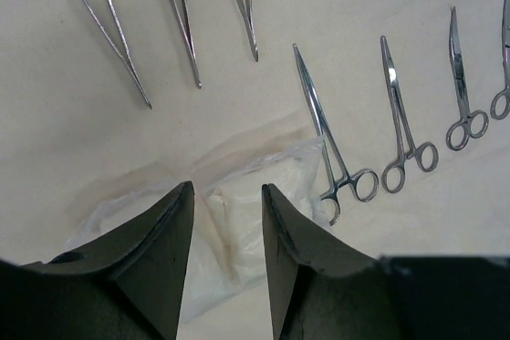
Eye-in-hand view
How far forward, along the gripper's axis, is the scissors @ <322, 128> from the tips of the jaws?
Roughly 11.6 cm.
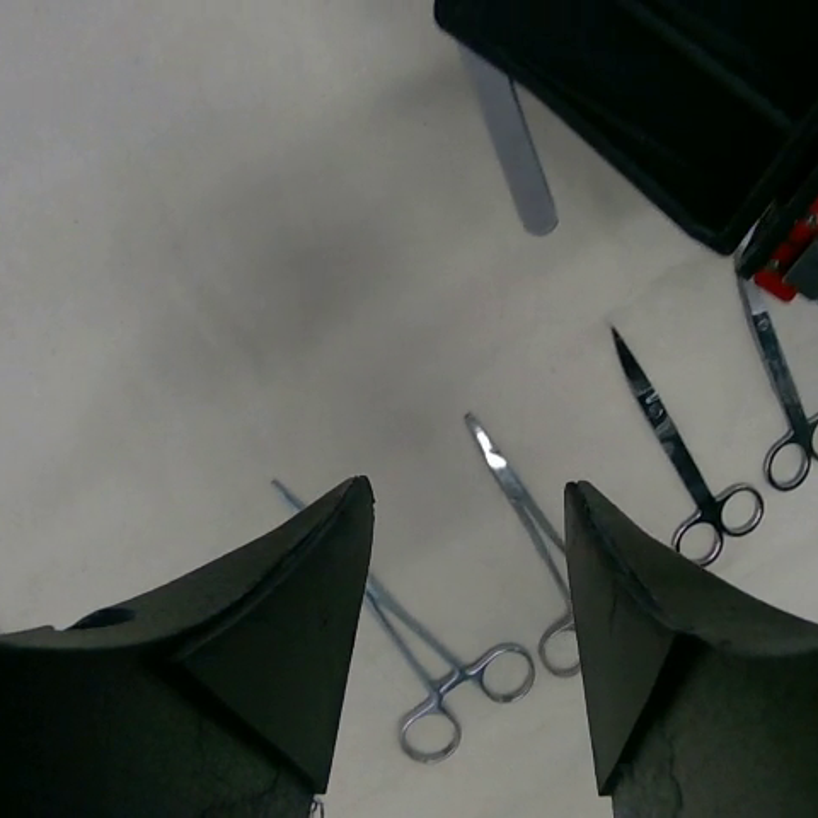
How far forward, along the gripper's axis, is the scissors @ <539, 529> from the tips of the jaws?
Roughly 7.1 cm.
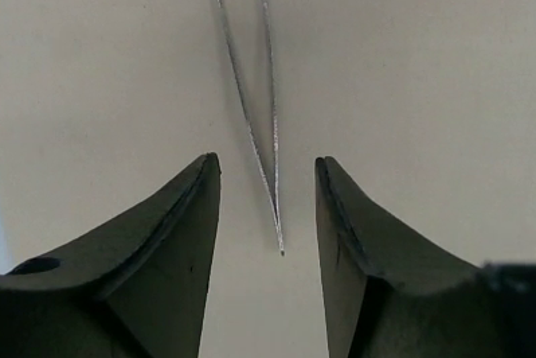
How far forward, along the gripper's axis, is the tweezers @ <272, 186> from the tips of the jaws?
Roughly 5.0 cm.
